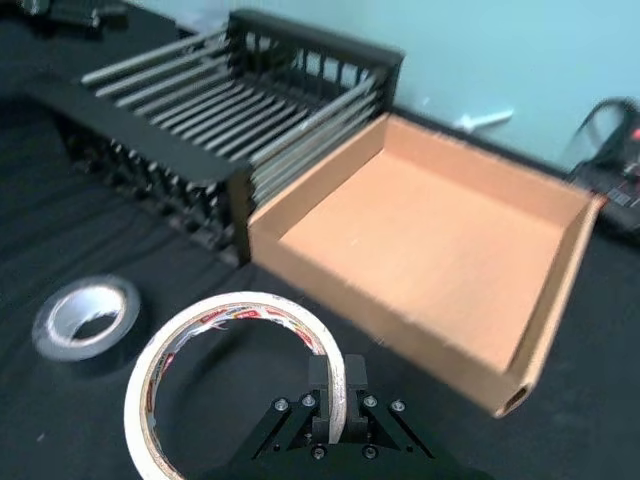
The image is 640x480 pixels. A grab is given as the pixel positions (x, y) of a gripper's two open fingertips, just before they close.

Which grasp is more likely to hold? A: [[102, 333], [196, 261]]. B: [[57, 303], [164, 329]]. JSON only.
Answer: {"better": "B", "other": "blocked"}

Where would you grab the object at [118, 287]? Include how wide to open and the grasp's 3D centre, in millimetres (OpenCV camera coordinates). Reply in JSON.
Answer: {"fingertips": [[30, 372], [156, 295]], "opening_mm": 80, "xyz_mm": [-141, 53, 246]}

